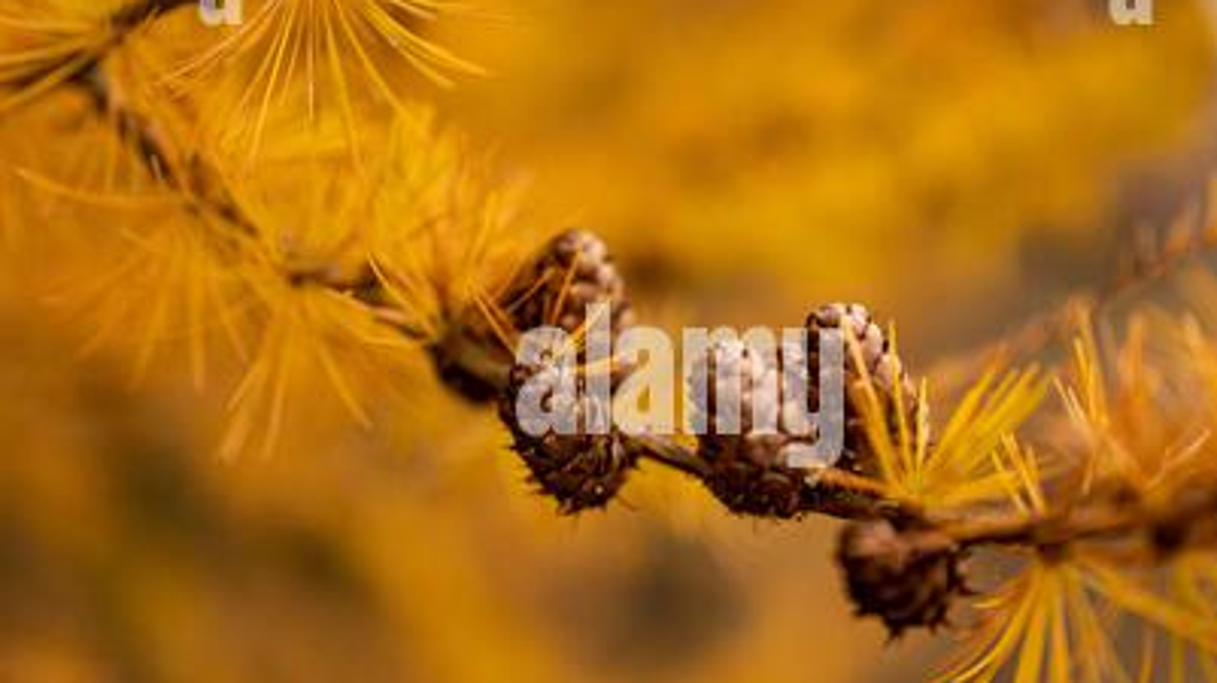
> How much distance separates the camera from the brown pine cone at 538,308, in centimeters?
It's 28.0cm away.
